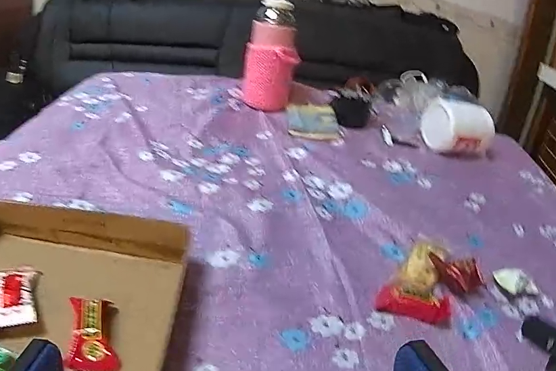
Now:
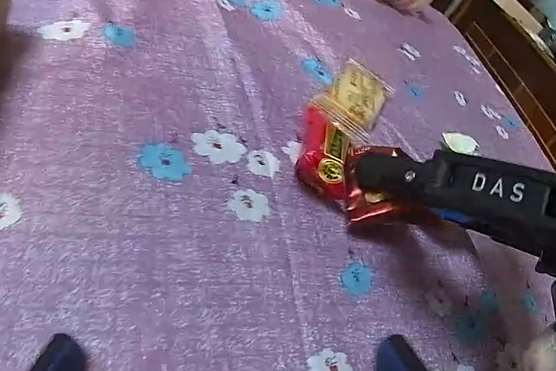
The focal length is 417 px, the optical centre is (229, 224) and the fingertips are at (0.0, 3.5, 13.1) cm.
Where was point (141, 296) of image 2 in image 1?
out of view
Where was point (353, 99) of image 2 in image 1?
[418, 271]
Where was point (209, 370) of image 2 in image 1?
out of view
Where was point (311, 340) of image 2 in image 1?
out of view
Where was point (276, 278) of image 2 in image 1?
out of view
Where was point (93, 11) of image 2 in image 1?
[239, 242]
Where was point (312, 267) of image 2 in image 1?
out of view
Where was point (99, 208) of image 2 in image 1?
[260, 369]
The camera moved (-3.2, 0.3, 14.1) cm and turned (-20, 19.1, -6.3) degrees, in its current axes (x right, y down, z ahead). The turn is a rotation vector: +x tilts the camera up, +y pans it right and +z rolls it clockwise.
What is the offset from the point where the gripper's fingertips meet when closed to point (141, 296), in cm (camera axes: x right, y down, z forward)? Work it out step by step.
In image 1: out of view, so can't triangulate
Depth by eye ≈ 14.1 cm
Right of the camera = (x - centre x) * depth / focal length = (141 - 229) * 14.1 / 417 = -3.0 cm
Down from the camera = (y - centre y) * depth / focal length = (296 - 224) * 14.1 / 417 = 2.4 cm
Offset = (right, down, depth) - fingertips = (-3.0, 2.4, 14.1) - (0.0, 3.5, 13.1) = (-3.0, -1.1, 1.0) cm
Between the fingers? maybe
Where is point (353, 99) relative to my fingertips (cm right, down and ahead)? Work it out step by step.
In image 1: (418, 271)
Lens distortion: too large to triangulate
Depth by eye ≈ 26.2 cm
Right of the camera ≈ 8.3 cm
Down from the camera ≈ -8.3 cm
Offset = (right, down, depth) - fingertips = (8.3, -8.3, 26.2) - (0.0, 3.5, 13.1) = (8.3, -11.8, 13.1) cm
Between the fingers? no
